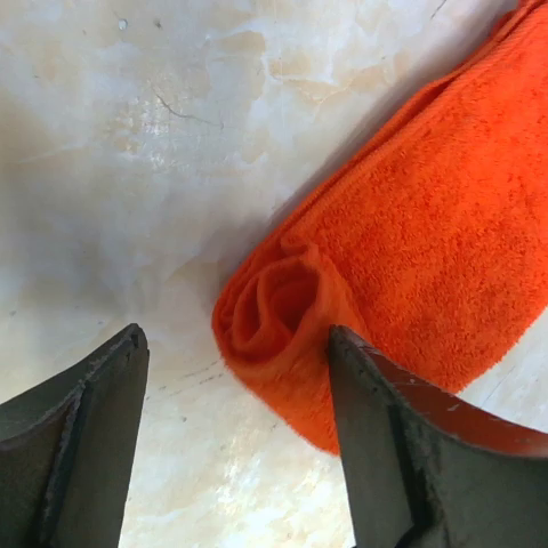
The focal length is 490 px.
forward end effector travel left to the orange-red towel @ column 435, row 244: 5.3 centimetres
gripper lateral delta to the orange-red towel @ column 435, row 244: 7.8 centimetres right
